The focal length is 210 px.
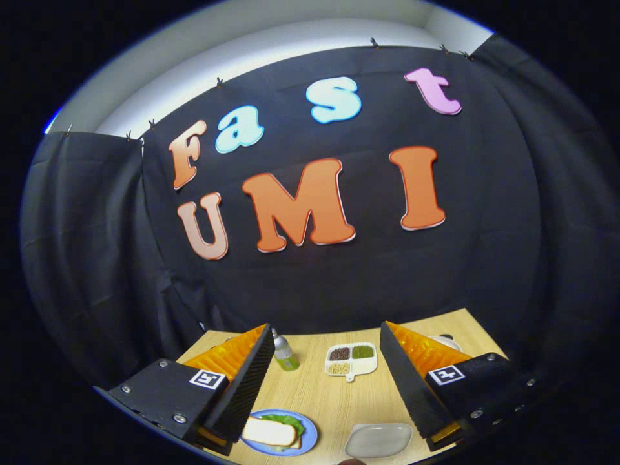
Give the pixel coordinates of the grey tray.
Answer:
(378, 440)

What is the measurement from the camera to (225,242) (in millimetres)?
837

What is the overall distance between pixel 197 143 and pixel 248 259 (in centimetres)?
63.7

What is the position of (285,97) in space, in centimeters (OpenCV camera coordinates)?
(-10.1, -55.6, 61.3)

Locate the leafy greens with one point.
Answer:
(288, 422)

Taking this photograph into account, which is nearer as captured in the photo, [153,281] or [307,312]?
[307,312]

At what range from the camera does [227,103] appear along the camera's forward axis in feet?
2.258

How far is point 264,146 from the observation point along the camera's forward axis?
0.680 metres

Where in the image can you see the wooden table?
(321, 400)

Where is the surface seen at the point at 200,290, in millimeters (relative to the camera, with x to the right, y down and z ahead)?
(-640, 372, 1069)

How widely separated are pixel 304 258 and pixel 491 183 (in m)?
0.732

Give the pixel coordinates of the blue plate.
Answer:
(308, 442)

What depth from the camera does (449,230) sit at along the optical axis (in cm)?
57.4

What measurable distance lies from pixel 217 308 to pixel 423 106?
1445 millimetres

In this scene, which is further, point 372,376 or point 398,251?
point 398,251

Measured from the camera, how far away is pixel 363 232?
65.7 cm

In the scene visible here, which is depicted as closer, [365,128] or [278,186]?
[365,128]

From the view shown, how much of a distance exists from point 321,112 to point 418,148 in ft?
1.116

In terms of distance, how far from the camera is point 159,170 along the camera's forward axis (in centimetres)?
89.4

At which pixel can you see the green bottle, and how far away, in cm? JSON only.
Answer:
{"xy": [285, 354], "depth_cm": 52.1}

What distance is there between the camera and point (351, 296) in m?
0.728

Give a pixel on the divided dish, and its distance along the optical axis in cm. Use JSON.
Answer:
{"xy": [352, 361], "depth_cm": 51.3}

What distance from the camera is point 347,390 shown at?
401 millimetres
